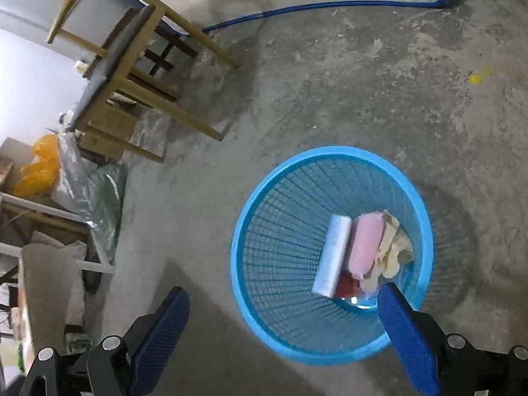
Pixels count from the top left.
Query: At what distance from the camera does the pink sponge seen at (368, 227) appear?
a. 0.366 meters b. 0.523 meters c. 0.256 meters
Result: a
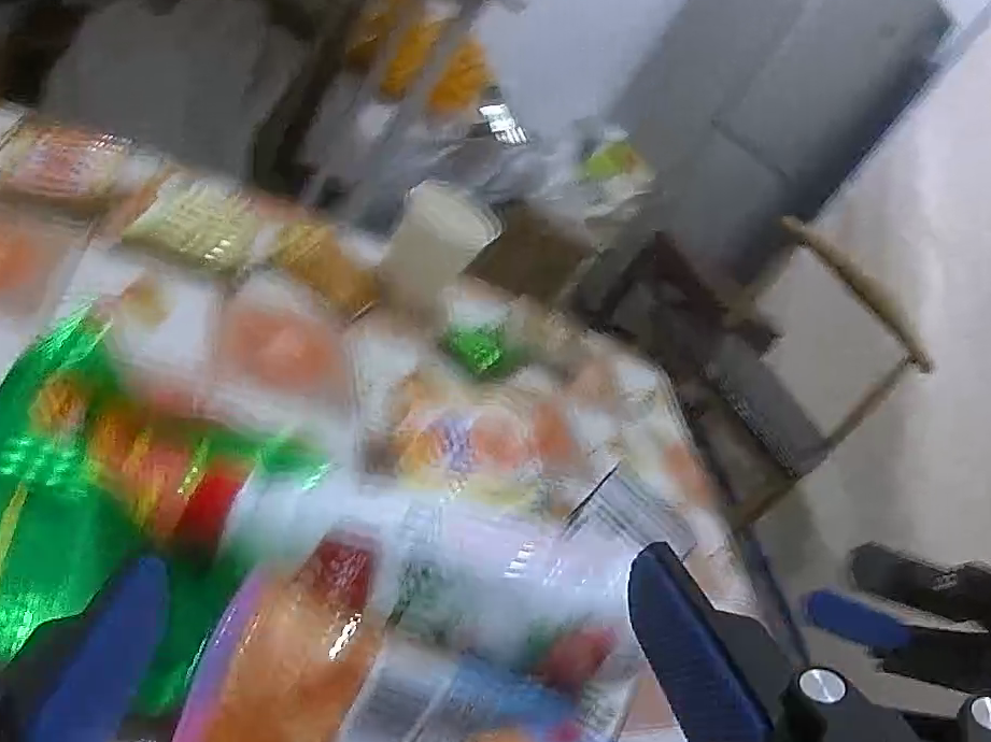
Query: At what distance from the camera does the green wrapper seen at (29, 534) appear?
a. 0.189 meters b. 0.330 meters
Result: a
